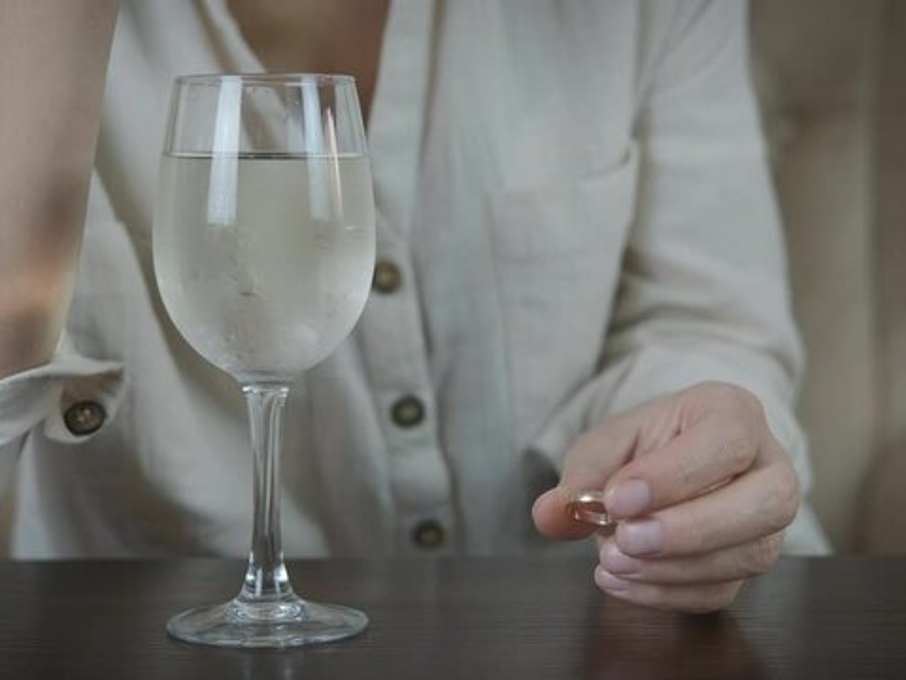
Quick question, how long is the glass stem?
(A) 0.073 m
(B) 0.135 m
A
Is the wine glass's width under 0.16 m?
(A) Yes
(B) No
A
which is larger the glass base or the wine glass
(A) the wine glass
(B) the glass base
A
